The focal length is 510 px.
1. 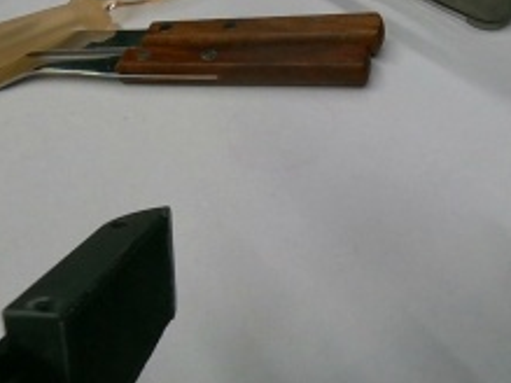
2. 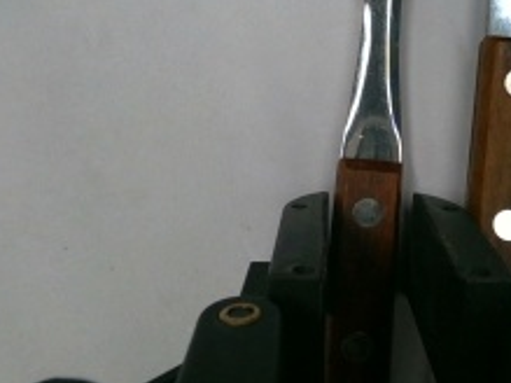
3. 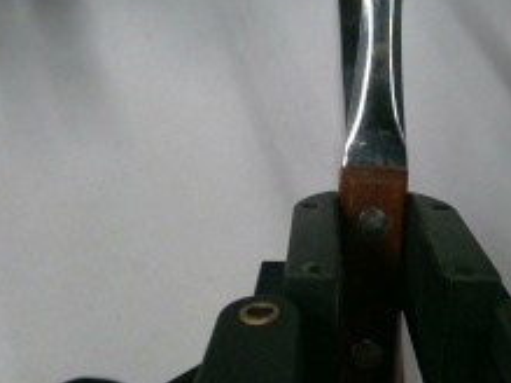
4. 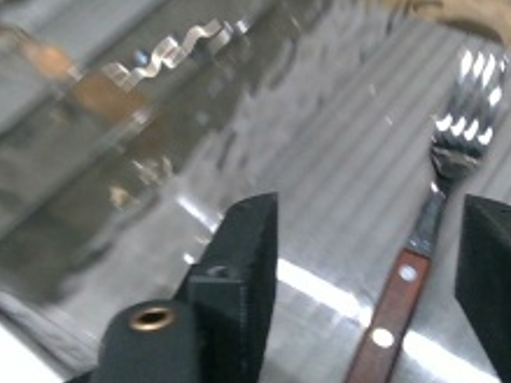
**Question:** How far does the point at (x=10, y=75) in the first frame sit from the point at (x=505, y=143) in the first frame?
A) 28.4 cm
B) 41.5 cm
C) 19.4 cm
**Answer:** C)

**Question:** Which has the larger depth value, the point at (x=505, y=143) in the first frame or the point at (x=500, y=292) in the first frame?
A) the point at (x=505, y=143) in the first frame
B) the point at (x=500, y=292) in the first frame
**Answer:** A)

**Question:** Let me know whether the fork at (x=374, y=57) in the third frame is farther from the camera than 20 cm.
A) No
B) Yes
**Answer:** A)

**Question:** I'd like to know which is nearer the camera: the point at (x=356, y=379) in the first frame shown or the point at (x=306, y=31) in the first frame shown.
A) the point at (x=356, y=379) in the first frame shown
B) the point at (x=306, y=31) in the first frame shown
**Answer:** A)

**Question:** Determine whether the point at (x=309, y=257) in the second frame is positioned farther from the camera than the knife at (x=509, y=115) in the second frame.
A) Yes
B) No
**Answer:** B)

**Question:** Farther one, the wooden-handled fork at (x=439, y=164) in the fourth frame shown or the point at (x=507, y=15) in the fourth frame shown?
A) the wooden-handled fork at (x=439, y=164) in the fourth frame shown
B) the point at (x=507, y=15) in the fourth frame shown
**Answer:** B)

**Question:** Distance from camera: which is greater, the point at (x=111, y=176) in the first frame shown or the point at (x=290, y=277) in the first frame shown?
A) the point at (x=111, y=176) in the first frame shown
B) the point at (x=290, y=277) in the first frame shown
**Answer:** A)

